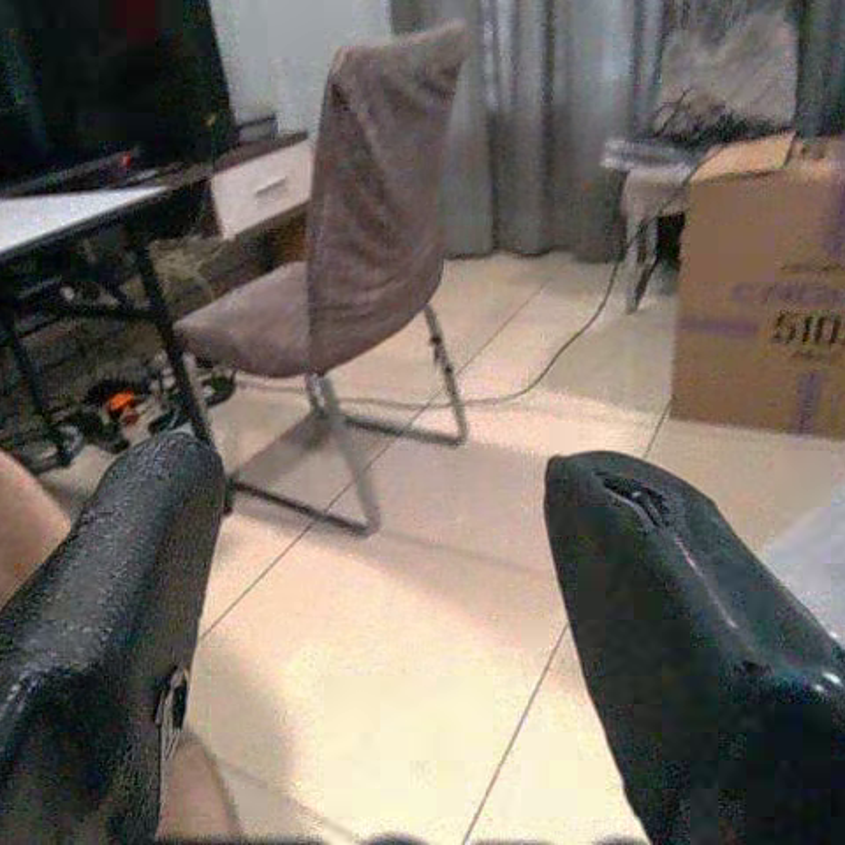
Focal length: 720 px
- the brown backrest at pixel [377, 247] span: 19.1 in
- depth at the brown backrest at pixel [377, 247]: 46.0 in
